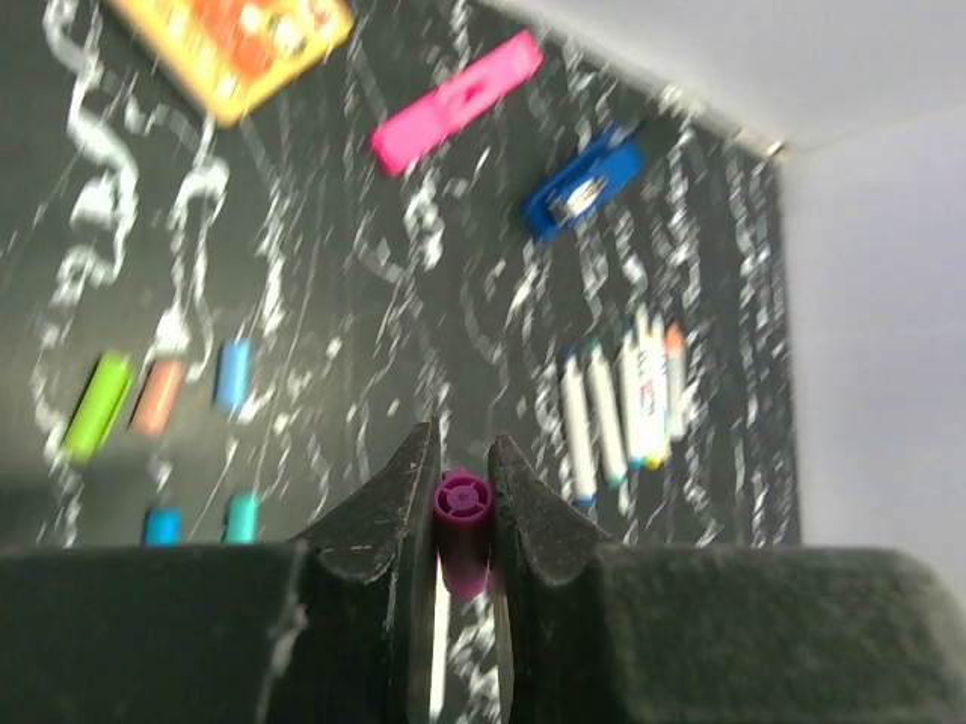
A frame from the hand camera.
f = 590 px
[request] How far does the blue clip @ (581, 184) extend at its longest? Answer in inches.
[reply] Roughly 4.0 in.
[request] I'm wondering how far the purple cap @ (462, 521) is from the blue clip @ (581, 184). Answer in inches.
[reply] 13.3 in or so.
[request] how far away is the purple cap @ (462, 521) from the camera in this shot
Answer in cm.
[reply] Roughly 11.1 cm from the viewpoint.
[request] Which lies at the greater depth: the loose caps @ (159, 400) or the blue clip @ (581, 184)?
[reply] The blue clip is the farther one.
